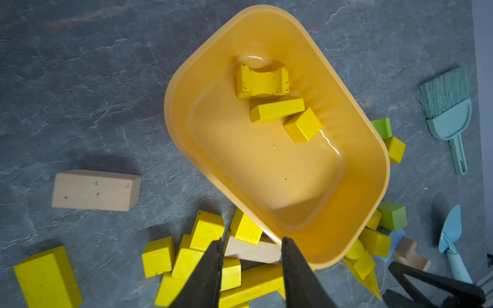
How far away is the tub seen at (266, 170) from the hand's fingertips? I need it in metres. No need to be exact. 0.14 meters.
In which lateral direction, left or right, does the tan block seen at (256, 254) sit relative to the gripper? Right.
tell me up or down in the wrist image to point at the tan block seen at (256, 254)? Down.
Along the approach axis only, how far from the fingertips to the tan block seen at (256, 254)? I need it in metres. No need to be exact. 0.08 meters.
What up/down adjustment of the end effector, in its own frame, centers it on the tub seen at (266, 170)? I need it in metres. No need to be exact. 0.04 meters down.
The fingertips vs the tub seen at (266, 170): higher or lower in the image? Lower.
